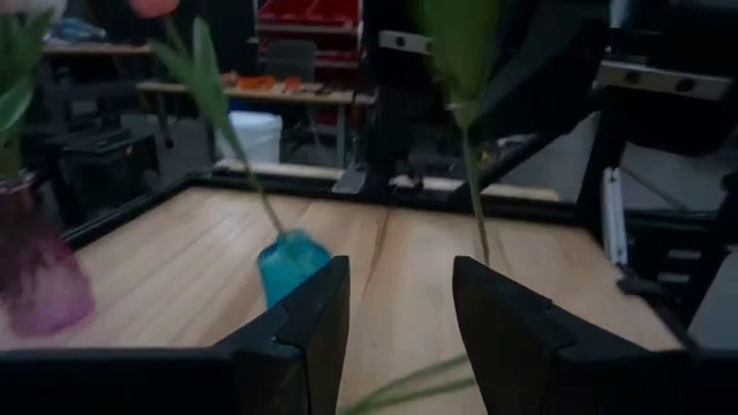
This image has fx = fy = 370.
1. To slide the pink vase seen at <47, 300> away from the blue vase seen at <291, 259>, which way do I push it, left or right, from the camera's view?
Left.
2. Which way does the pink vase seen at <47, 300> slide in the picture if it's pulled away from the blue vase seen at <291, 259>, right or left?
Left.
